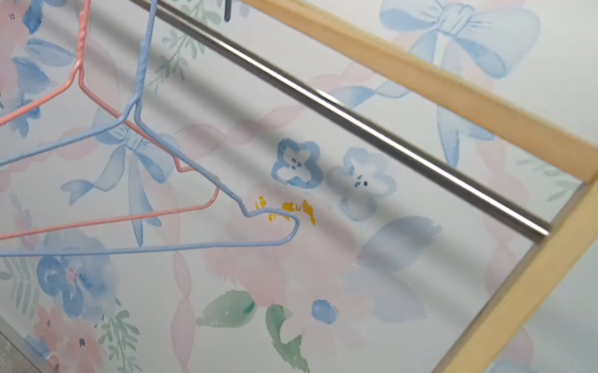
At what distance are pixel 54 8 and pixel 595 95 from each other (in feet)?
2.110

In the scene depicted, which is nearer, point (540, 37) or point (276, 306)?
point (540, 37)

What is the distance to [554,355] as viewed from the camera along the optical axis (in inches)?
22.86

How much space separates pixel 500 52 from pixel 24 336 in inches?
29.55

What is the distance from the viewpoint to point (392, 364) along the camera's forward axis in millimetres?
622

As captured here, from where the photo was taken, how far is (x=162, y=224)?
0.666 m

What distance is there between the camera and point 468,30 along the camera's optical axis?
56.1 cm

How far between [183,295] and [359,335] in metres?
0.233

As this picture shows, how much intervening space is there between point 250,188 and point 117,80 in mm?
234

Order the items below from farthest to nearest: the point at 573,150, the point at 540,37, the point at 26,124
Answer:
the point at 26,124 → the point at 540,37 → the point at 573,150

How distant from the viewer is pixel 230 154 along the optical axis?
63.2cm

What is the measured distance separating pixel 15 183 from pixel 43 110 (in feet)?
0.415

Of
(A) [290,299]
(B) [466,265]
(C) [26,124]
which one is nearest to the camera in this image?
(B) [466,265]

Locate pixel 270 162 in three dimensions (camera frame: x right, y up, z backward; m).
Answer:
(-0.042, 0.027, -0.622)

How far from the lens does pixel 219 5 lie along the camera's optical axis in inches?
24.05

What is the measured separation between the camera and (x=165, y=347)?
27.15 inches

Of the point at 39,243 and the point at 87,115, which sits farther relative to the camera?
the point at 39,243

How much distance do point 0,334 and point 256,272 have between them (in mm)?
433

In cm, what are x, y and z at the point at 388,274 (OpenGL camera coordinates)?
(9.3, -9.4, -61.0)

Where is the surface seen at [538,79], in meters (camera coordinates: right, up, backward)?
(0.220, 0.096, -0.553)

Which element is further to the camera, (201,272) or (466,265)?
(201,272)

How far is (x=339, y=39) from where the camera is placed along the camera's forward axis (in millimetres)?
264

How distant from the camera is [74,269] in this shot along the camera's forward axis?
2.326ft
